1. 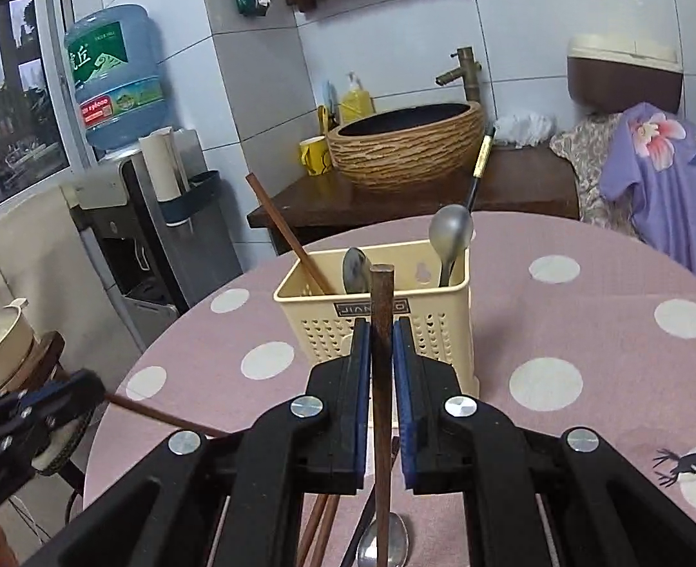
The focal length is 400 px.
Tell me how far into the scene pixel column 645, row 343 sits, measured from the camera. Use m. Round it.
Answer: 0.32 metres
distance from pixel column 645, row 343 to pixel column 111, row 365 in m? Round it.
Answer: 1.38 metres
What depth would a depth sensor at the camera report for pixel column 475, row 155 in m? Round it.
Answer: 0.85 metres
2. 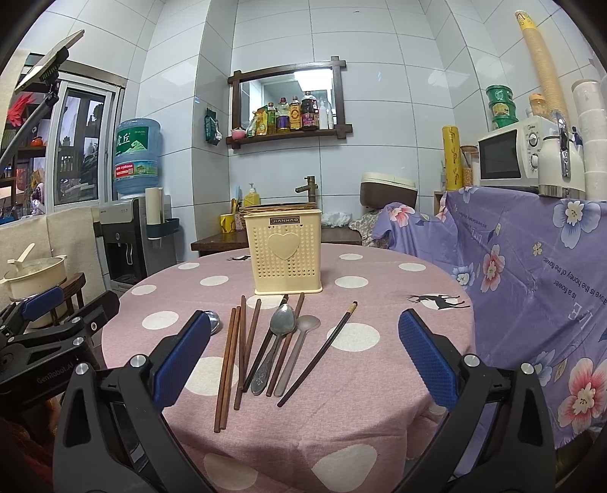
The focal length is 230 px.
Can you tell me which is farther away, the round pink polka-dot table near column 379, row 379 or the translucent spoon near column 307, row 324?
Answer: the translucent spoon
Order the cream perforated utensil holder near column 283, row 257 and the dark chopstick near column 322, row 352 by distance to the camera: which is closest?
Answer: the dark chopstick
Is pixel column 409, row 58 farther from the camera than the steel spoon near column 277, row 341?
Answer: yes
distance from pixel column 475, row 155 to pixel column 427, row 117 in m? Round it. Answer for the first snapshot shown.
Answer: 0.26 metres
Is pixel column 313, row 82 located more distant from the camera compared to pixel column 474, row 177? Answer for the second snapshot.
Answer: yes
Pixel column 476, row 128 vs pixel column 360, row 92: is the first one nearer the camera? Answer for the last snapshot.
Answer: yes
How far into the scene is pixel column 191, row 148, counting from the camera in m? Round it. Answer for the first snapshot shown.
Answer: 1.02 metres
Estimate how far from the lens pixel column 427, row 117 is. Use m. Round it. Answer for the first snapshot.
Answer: 1.03 metres
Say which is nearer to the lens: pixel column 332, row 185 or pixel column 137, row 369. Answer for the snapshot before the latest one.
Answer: pixel column 137, row 369
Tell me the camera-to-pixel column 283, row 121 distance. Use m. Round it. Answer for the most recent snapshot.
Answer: 1.22 metres
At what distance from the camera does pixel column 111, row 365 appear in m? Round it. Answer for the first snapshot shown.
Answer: 1.14 metres
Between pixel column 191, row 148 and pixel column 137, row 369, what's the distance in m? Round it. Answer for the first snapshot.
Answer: 0.72 metres
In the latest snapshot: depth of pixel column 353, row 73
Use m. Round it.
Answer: 1.16 metres
